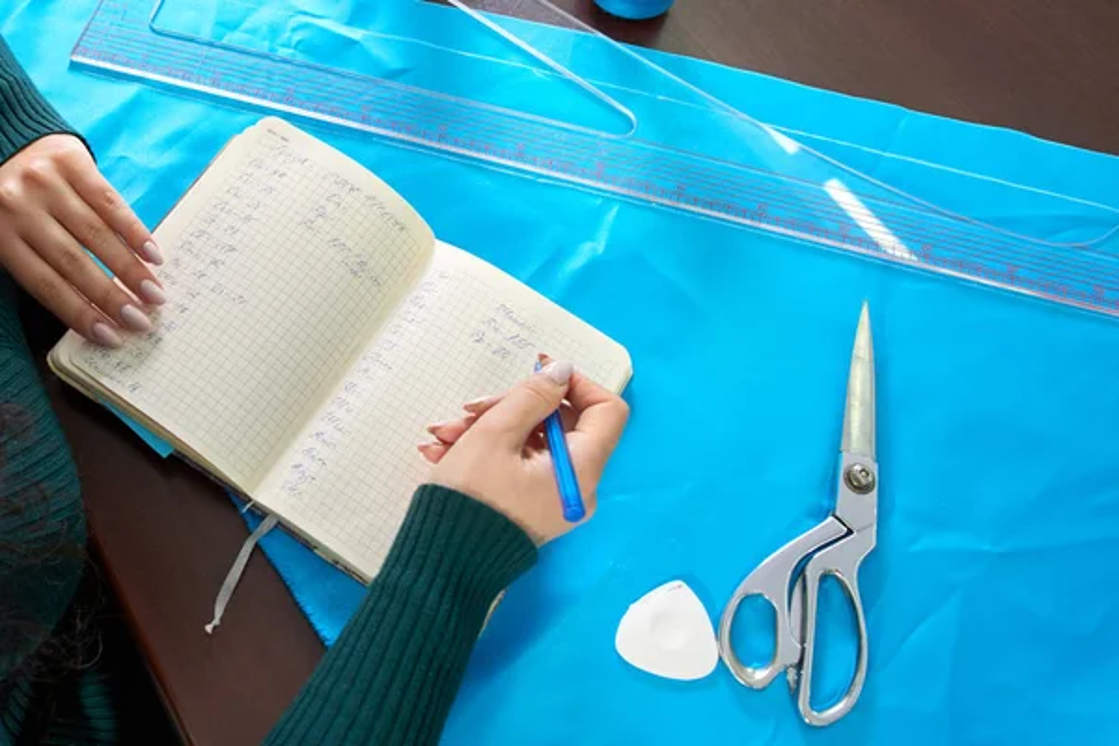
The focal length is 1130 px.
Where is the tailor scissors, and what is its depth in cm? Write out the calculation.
Position in the image: (819, 556)
Endpoints: (801, 713), (864, 303)
Apparent span = √((864 − 801)² + (713 − 303)²) = 415 px
Actual span ≈ 26.1 cm
Distance from the camera = focal length × actual span ÷ apparent span = 1130 × 26.1 ÷ 415 = 71.1 cm
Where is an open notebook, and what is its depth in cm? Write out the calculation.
Position in the image: (319, 342)
Endpoints: (68, 336), (621, 386)
Apparent span = √((621 − 68)² + (386 − 336)²) = 555 px
Actual span ≈ 35.0 cm
Distance from the camera = focal length × actual span ÷ apparent span = 1130 × 35.0 ÷ 555 = 71.3 cm
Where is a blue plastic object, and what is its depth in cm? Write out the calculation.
Position in the image: (564, 469)
Endpoints: (538, 362), (575, 523)
Apparent span = √((575 − 538)² + (523 − 362)²) = 165 px
Actual span ≈ 9.4 cm
Distance from the camera = focal length × actual span ÷ apparent span = 1130 × 9.4 ÷ 165 = 64.4 cm
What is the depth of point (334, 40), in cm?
85.6
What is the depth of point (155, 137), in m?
0.802
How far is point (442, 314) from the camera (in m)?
0.729
